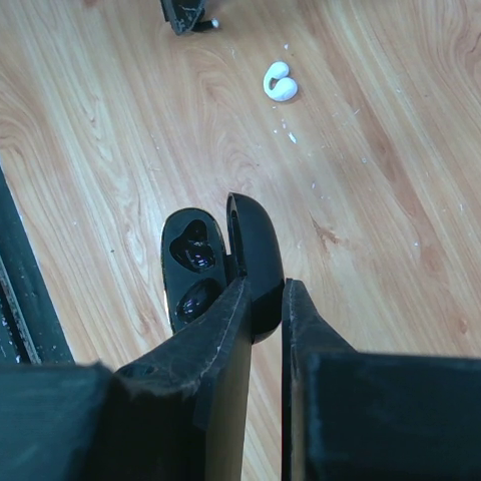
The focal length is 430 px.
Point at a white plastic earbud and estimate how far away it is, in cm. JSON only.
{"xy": [282, 92], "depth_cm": 30.6}
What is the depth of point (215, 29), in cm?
32.5
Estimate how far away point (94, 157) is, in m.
0.324
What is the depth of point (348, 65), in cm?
31.5
